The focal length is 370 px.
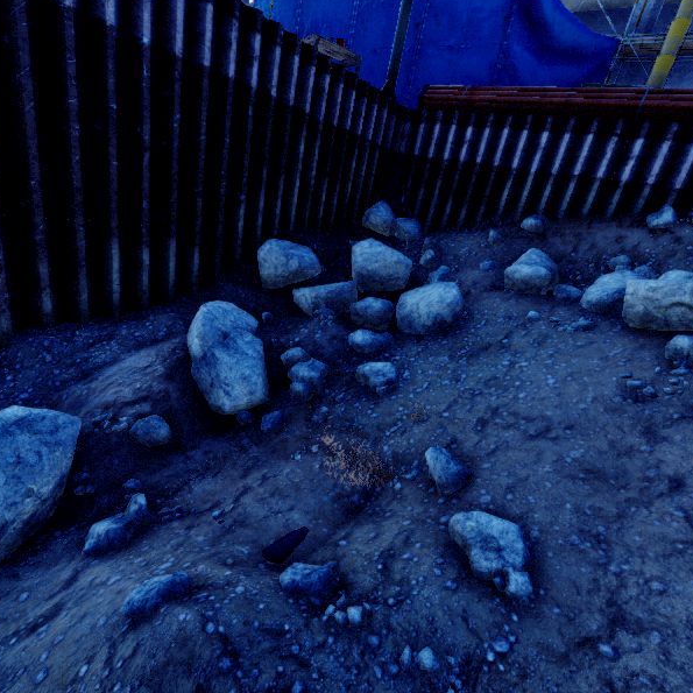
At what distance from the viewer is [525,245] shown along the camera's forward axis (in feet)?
29.7

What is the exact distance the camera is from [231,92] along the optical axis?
690 cm

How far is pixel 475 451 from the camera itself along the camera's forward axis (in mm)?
4077

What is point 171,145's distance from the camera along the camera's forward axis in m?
6.50

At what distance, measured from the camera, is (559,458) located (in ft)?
12.0

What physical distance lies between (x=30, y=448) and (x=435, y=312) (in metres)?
5.92

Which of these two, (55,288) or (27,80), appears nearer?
(27,80)

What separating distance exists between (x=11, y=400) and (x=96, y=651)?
4237 millimetres

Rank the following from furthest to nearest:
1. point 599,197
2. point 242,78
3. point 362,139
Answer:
point 362,139 → point 599,197 → point 242,78

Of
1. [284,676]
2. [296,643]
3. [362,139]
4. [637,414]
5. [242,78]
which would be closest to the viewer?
[284,676]

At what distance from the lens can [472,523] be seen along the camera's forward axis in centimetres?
296

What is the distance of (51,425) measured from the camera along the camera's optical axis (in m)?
4.09

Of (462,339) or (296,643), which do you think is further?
(462,339)

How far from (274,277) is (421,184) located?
6.08 meters

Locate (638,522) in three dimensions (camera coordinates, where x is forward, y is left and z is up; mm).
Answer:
(2926, -2323, -1389)

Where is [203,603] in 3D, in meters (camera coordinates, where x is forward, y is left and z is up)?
(2.53, 0.94, -1.70)

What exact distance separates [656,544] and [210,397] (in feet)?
16.9

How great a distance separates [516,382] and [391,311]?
3.13 metres

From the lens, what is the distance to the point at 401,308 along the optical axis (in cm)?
738

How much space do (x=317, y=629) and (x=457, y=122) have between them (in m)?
11.7

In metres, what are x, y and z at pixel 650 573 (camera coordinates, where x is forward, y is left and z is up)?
(2.55, -2.10, -1.56)

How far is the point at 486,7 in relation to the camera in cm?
1447

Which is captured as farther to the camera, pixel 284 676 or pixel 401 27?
pixel 401 27
